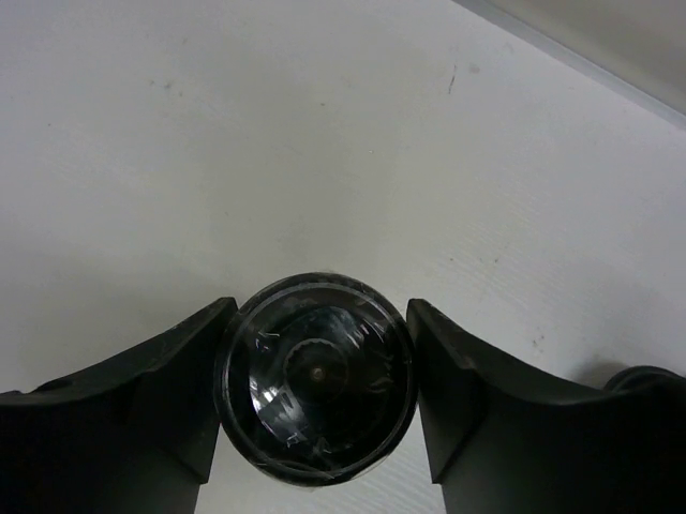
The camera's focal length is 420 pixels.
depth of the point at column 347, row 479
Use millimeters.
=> roughly 119 millimeters
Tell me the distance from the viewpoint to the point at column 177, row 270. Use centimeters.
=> roughly 25.4 centimeters
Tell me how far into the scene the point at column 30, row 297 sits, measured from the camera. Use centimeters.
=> roughly 24.1 centimeters
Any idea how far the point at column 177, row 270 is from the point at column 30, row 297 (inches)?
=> roughly 3.3 inches
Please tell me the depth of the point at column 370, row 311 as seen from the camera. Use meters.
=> roughly 0.127 meters
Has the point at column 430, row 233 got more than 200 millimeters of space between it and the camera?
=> yes
